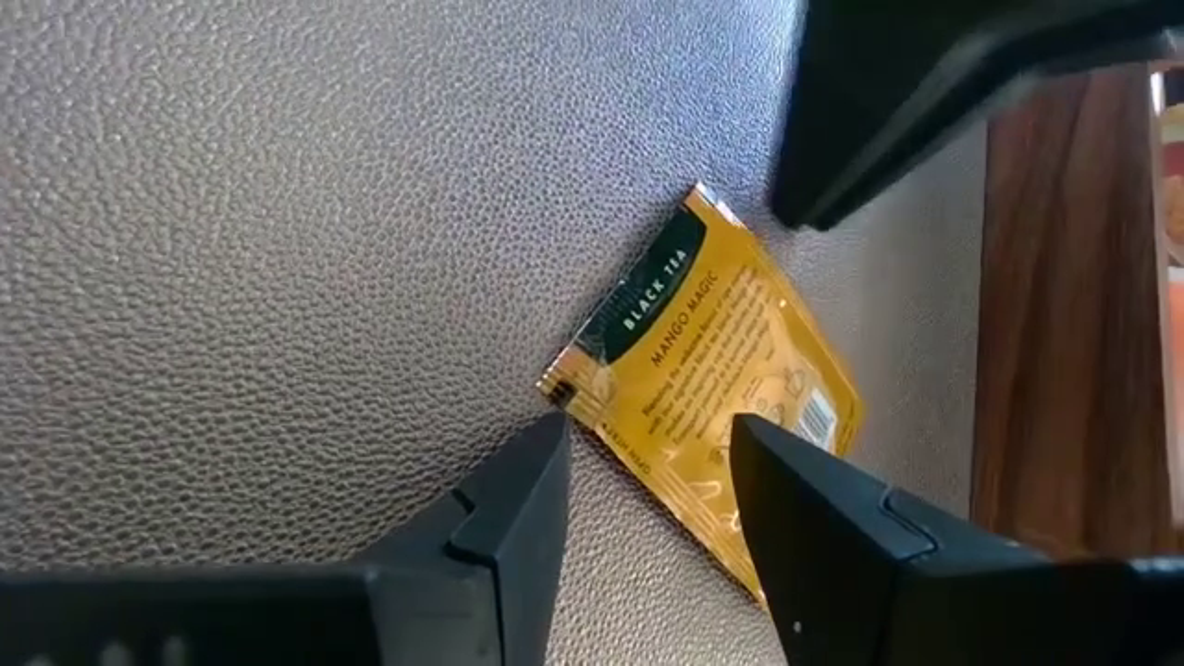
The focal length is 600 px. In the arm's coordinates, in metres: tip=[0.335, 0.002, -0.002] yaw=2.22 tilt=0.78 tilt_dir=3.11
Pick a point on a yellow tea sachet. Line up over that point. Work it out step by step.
Yellow tea sachet: pixel (696, 350)
Going straight down, the gripper lands at: (639, 436)
Gap right in the image ≈ 0.014 m
Gap up in the image ≈ 0.018 m
Image right, in the arm's axes = (cos(yaw), sin(yaw)) = (cos(2.22), sin(2.22)) = (-0.605, 0.797)
Image up, in the arm's axes = (-sin(yaw), cos(yaw)) = (-0.797, -0.605)
Move = gap right × image right + gap up × image up = 0.014 × (-0.605, 0.797) + 0.018 × (-0.797, -0.605) = (-0.023, 0.000) m
Goal = tip + move = (0.335, 0.002) + (-0.023, 0.000) = (0.312, 0.002) m
Distance to move = √((-0.023)² + 0.000²) = 0.023 m
Lined up already (within 0.02 m)? 0.023 ≥ 0.02, so no
